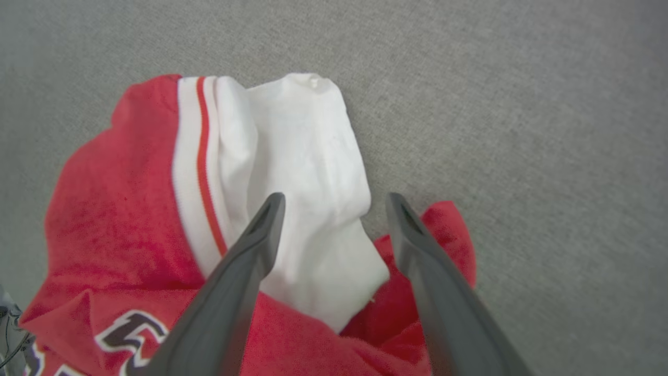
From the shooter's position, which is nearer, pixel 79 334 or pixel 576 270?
pixel 79 334

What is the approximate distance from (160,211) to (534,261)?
16.2 centimetres

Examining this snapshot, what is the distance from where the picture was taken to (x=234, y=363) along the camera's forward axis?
2.46 inches

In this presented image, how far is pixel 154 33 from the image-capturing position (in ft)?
0.55

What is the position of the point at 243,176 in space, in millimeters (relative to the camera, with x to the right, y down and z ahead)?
(-37, -3, 107)

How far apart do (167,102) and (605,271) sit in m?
0.21

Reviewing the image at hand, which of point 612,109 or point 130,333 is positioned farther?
point 612,109

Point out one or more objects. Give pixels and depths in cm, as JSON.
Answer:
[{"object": "white sleeve", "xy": [308, 157], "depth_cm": 12.0}]

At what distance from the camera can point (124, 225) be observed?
0.09 meters

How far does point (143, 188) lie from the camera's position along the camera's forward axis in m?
0.09

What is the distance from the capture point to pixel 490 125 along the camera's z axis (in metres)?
0.13

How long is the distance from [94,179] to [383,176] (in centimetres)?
12.2

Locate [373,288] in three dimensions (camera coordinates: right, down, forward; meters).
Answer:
(0.019, 0.047, 0.115)

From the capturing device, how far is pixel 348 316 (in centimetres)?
11.2

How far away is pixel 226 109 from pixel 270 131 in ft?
0.07

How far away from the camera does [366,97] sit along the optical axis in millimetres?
138

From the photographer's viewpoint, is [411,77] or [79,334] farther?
[411,77]

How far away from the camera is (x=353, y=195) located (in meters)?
0.12
